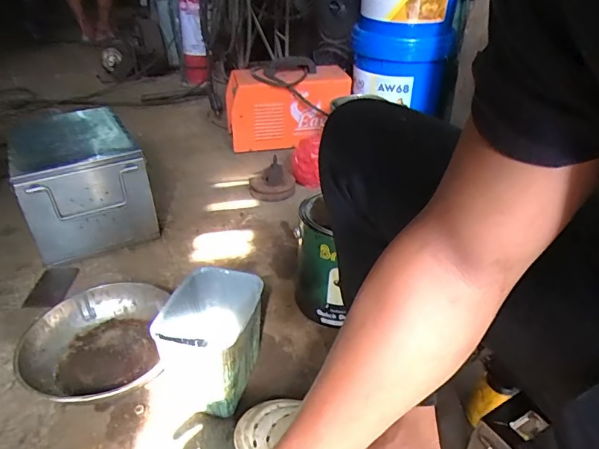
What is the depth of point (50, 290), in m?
0.939
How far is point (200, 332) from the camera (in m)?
0.606
